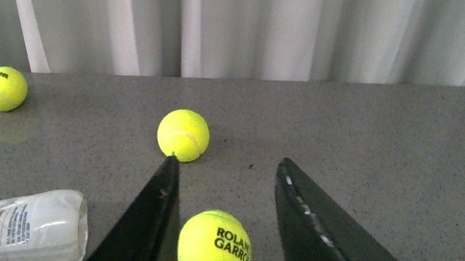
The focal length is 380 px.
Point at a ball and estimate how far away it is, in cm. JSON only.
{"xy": [183, 134], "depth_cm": 47.9}
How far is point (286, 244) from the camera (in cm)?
9.0
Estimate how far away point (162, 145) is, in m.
0.493
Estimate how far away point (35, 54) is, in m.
0.707
